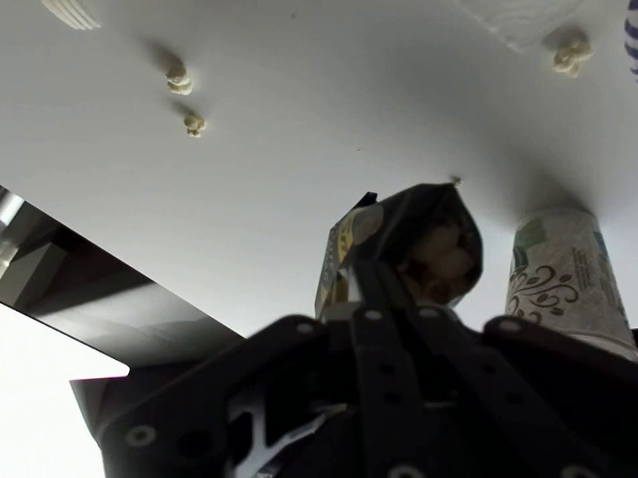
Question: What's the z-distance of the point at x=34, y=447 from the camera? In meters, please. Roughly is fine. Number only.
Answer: 1.84

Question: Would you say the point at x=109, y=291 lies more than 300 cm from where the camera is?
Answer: No

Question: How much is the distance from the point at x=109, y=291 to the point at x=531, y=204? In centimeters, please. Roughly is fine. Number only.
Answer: 136

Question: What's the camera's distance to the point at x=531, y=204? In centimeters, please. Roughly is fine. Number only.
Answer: 39

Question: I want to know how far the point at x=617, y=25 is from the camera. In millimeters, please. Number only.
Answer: 264

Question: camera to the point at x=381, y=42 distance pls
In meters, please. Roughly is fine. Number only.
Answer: 0.30

